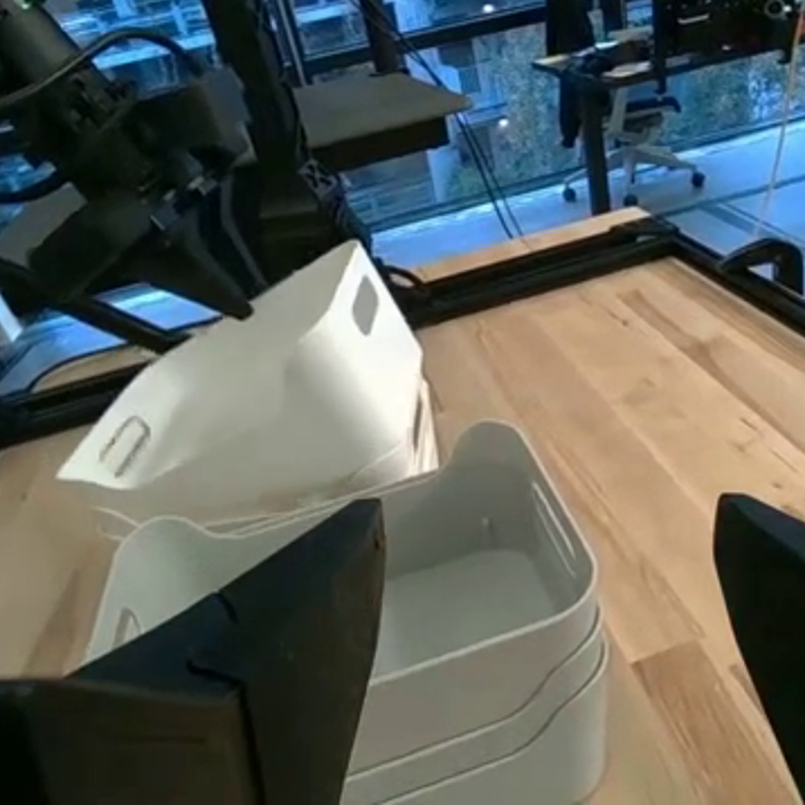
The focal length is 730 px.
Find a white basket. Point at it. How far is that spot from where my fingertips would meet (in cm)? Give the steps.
Where the fingertips would meet: at (560, 525), depth ~ 10.9 cm
White basket: at (277, 419), depth ~ 35.7 cm
Forward = object depth - fingertip depth = 35.7 - 10.9 = 24.8 cm
Right of the fingertips ~ -11.4 cm
Down from the fingertips ~ -1.0 cm
Straight-line distance = sqrt(forward**2 + right**2 + down**2) = sqrt(24.8**2 + (-11.4)**2 + (-1.0)**2) = 27.3 cm
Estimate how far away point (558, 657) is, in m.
0.27
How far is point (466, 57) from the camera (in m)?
3.33
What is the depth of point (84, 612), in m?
0.49
